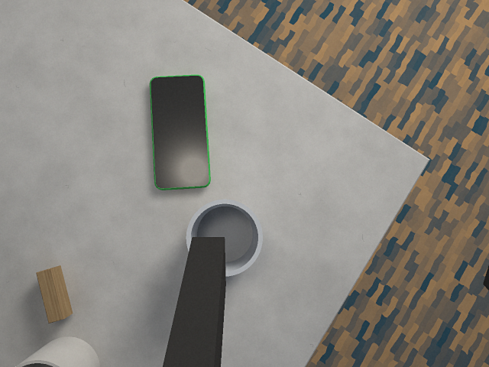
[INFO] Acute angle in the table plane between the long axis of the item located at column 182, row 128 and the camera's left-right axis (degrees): 86 degrees
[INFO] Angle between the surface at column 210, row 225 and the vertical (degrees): 90 degrees
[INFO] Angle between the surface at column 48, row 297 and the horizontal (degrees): 0 degrees
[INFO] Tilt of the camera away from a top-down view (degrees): 5 degrees
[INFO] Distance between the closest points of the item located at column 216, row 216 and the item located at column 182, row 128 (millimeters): 24 millimeters
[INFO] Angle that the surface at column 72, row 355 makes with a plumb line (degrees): 0 degrees
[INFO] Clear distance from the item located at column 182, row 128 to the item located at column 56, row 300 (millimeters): 149 millimeters
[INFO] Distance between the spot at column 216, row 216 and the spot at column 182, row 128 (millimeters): 118 millimeters
